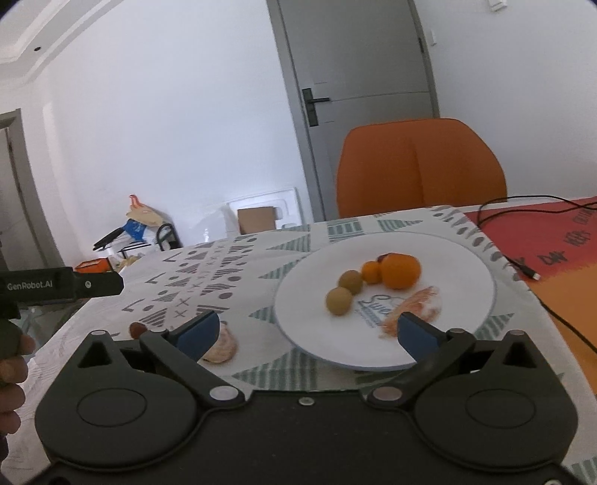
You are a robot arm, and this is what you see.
(1) For this image, determine the depth of the spot at (130, 200). Roughly is fine.
Solution: Approximately 1.8 metres.
(2) Work out how much farther the spot at (351, 84) lies from the camera than the white round plate at (466, 261) does. Roughly is fine.
Solution: Approximately 1.2 metres.
(3) How far is the large orange fruit at (401, 271) from me, looking through this camera? Roughly is fine.
Solution: Approximately 0.3 metres.
(4) Is the spot at (502, 143) in front of the spot at (93, 191), as seen from the camera? Yes or no?
Solution: Yes.
(5) Along the viewing direction, how far away is the spot at (261, 178)? Roughly is fine.
Solution: Approximately 1.7 metres.
(6) Which is closest to the camera between the spot at (202, 91) and the spot at (118, 188)?
Solution: The spot at (202, 91).
